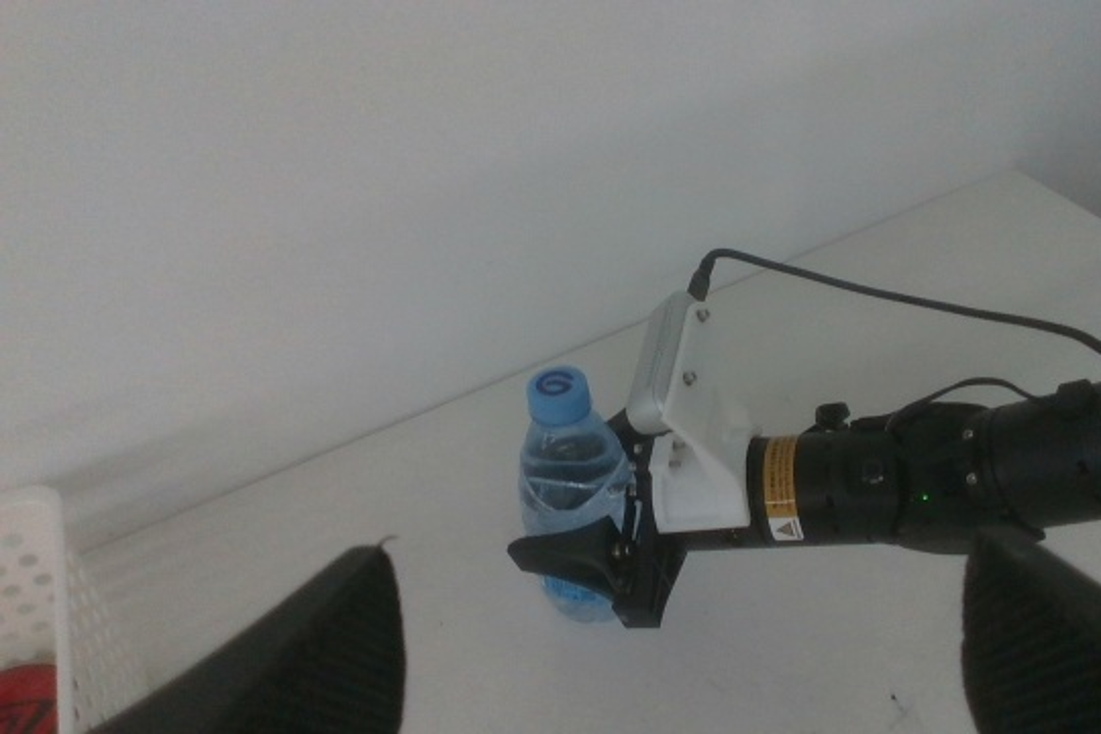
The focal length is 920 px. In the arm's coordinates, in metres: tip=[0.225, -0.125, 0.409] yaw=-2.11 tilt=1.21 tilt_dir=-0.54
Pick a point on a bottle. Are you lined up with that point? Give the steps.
Bottle: pixel (569, 474)
Spot straight below the gripper: below the image
Error right in the image ≈ -0.050 m
Error up in the image ≈ 0.245 m
Image right, in the arm's axes = (cos(yaw), sin(yaw)) = (cos(-2.11), sin(-2.11)) = (-0.513, -0.858)
Image up, in the arm's axes = (-sin(yaw), cos(yaw)) = (0.858, -0.513)
Move = error right × image right + error up × image up = -0.050 × (-0.513, -0.858) + 0.245 × (0.858, -0.513) = (0.236, -0.083) m
Target = tip + move = (0.225, -0.125) + (0.236, -0.083) = (0.461, -0.208) m
Distance to move = √(0.236² + (-0.083)²) = 0.250 m
Lined up (within 0.02 m)? 0.250 ≥ 0.02, so no
